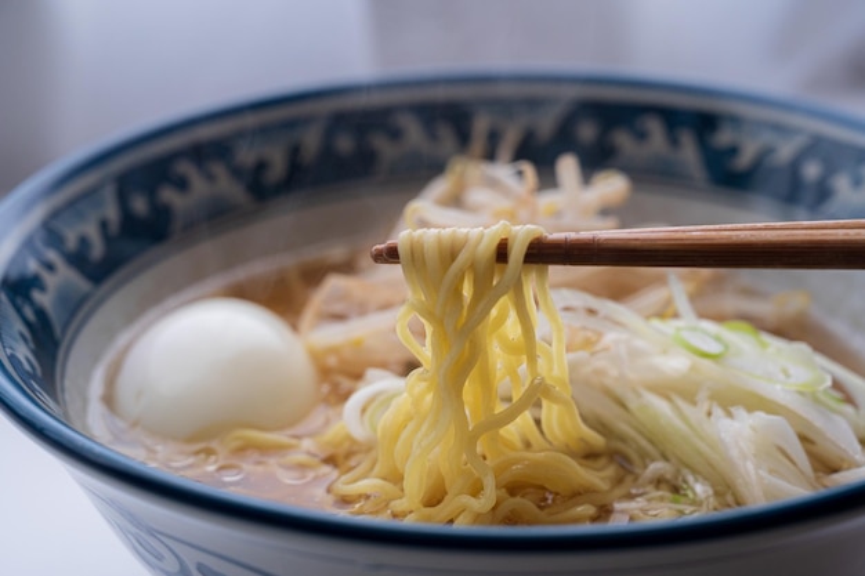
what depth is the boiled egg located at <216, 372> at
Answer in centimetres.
The range from the camera to the boiled egg located at <216, 372> is 39.0 cm.
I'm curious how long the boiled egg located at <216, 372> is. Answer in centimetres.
Tip to tip, the boiled egg located at <216, 372> measures about 5.0 cm.
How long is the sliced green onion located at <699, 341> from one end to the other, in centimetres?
The real-world length of the sliced green onion located at <699, 341> comes to approximately 1.3 cm.
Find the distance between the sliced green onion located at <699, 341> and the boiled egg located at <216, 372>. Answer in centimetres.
The 3D distance between the sliced green onion located at <699, 341> and the boiled egg located at <216, 372> comes to 11.9 cm.
